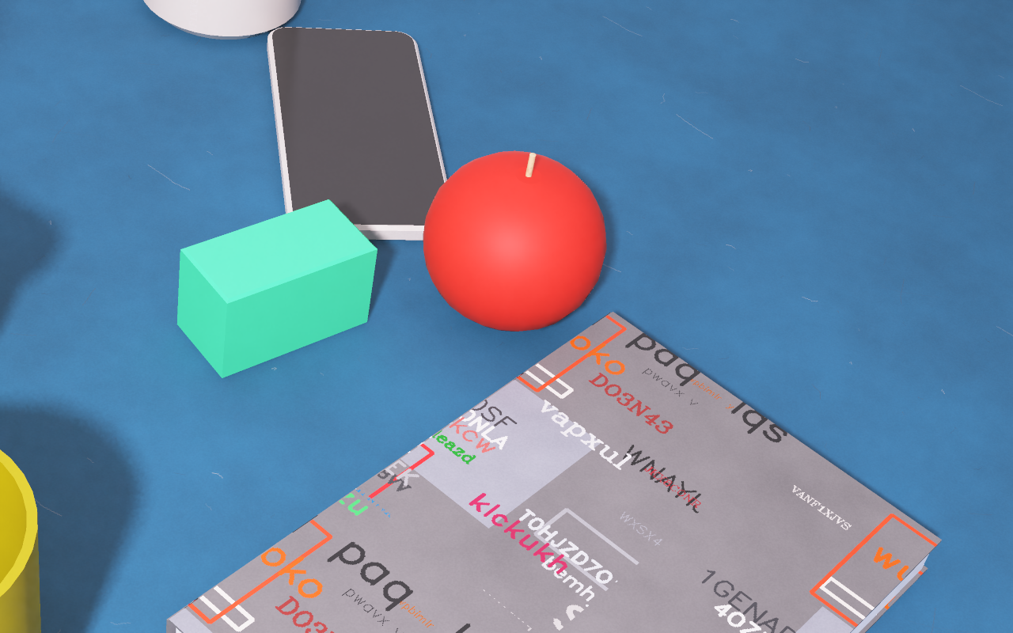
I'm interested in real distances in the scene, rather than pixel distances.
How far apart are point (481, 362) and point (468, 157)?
134mm

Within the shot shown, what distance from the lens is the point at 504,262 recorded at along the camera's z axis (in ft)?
2.234

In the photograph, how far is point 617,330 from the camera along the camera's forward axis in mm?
711

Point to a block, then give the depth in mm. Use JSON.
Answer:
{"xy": [275, 286], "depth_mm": 665}

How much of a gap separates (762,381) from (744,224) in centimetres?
10.2

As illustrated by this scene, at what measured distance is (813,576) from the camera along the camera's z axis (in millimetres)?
631

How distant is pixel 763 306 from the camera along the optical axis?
0.763 metres

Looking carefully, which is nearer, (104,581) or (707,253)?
(104,581)

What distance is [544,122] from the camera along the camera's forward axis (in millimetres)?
838

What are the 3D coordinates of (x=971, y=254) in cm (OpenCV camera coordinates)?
(21.2, -2.8, 81.4)

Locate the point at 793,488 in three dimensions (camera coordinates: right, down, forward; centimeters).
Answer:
(10.7, 6.4, 66.2)

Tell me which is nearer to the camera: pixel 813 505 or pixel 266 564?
pixel 266 564

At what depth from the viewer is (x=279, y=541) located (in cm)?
60.6

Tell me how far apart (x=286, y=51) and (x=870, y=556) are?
0.368m

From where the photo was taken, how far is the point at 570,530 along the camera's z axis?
62.9 centimetres

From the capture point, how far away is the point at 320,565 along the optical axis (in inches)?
23.63

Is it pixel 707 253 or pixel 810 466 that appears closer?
pixel 810 466

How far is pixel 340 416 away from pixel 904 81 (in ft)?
1.282
